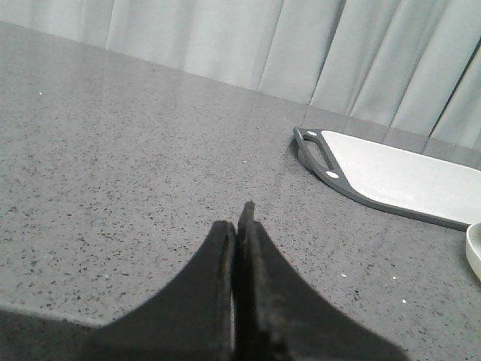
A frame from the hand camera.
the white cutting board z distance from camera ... 479 millimeters
